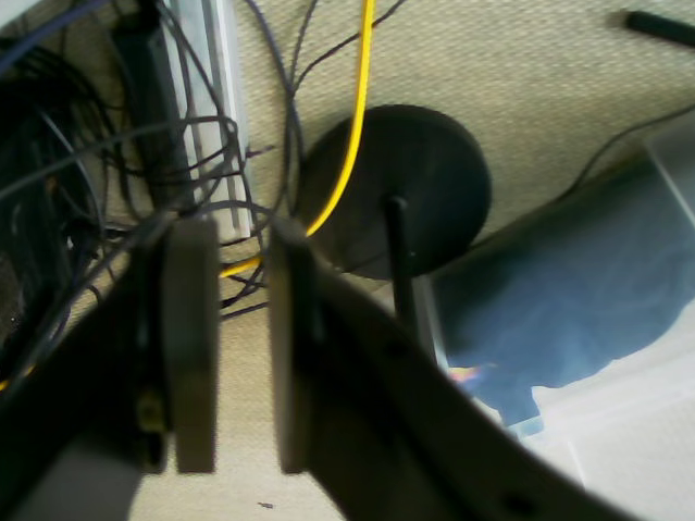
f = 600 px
Need the closer of the surface at <264, 143> and the surface at <26, 300> to the camera. Answer in a sentence.
That would be the surface at <26, 300>.
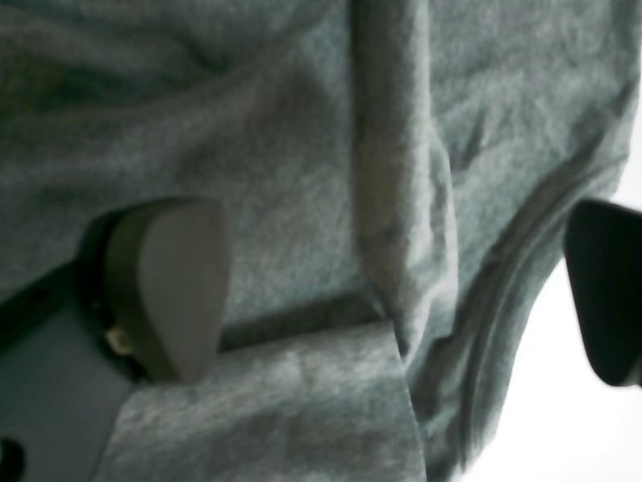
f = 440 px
Need the closer of the surface at <194, 288> and the surface at <450, 239> to the camera. Answer in a sentence.
That would be the surface at <194, 288>.
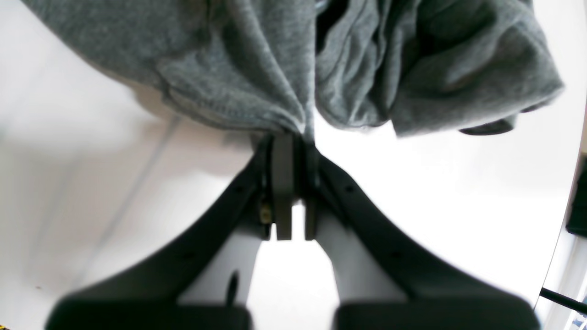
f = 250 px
Need the closer of the surface at <424, 171> and the surface at <417, 290> to the camera. Answer in a sentence.
That would be the surface at <417, 290>.
